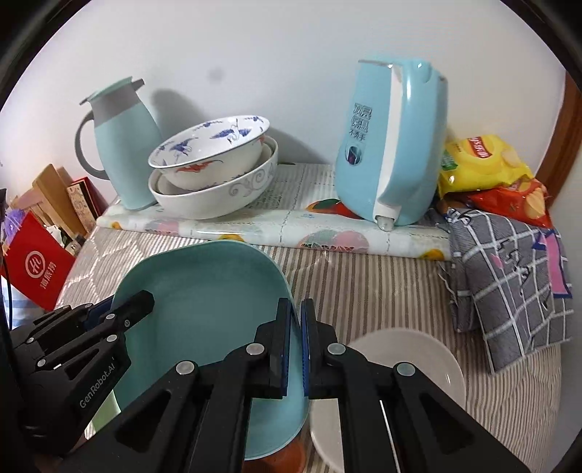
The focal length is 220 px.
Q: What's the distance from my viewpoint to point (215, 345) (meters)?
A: 0.13 metres.
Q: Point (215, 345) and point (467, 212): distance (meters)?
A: 0.29 metres.
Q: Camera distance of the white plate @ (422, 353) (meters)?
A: 0.14 metres.
